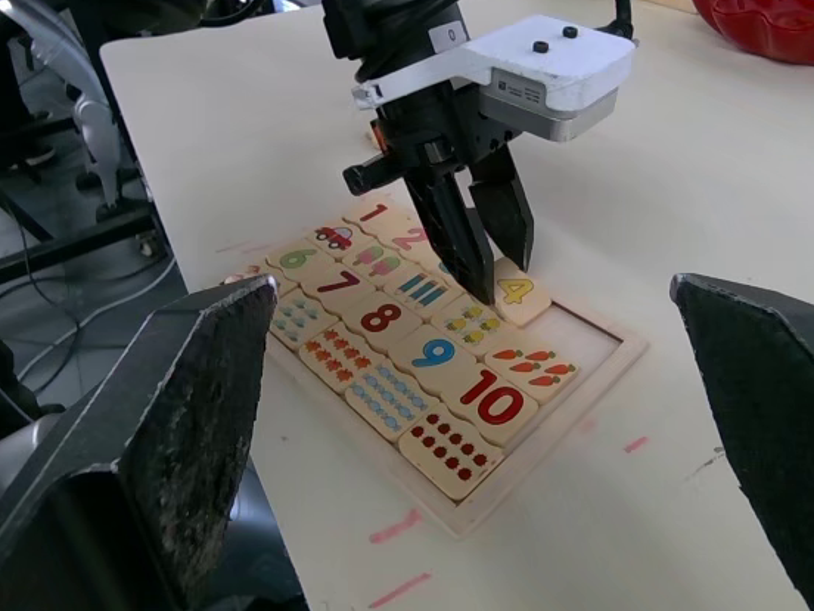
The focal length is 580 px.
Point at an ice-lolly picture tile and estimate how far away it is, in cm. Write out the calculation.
Location: (443, 444)
Edge pixels: (419, 423), (480, 479)
Size in the image = sqrt((480 - 419)^2 + (479 - 423)^2) = 83 px
Actual size: about 3.4 cm
Depth = focal length * actual size / size in the image = 580 * 3.4 / 83 = 23.8 cm
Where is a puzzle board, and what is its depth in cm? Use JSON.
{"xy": [453, 390], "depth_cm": 25.0}
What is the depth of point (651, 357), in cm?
26.1
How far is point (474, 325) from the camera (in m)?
0.28
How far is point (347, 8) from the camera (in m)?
0.23
